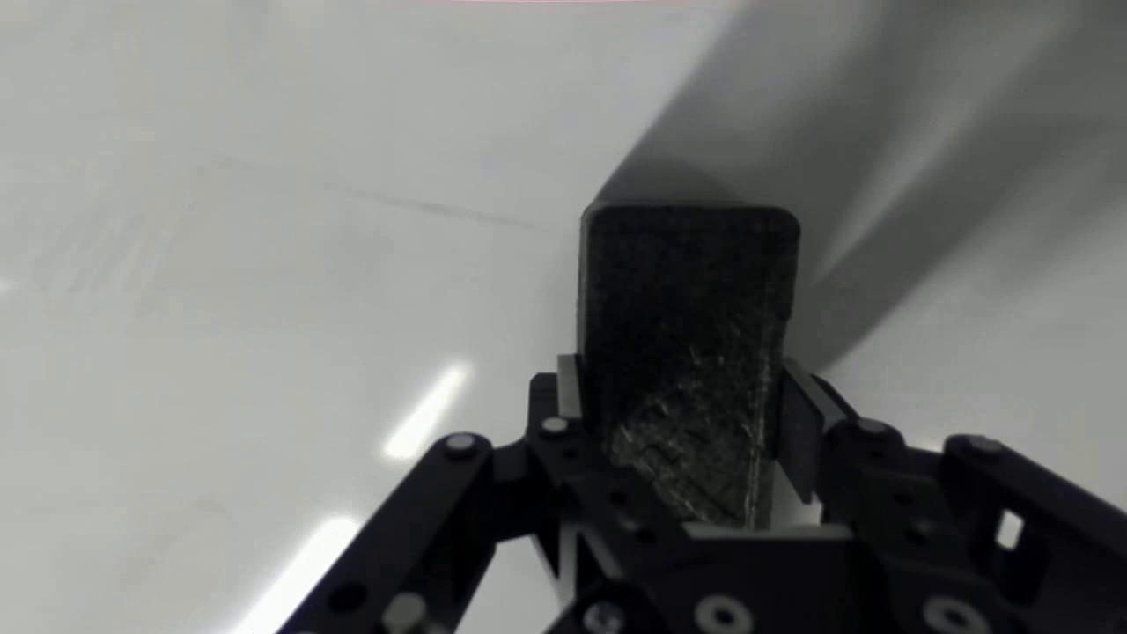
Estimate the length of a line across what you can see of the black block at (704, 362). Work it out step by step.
Physical size ≈ 4.9 cm
Opposite edges: (577, 352), (780, 368)
Size in the image = √((780 - 577)² + (368 - 352)²) = 204 px
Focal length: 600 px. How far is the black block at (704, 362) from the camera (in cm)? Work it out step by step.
Distance from the camera = focal length × physical size / size in the image = 600 × 4.9 / 204 = 14.4 cm
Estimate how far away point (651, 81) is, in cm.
15.7
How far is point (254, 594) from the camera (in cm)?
18.8
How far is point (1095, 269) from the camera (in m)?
0.161
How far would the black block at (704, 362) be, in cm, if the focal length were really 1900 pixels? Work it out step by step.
Distance from the camera = focal length × physical size / size in the image = 1900 × 4.9 / 204 = 45.6 cm
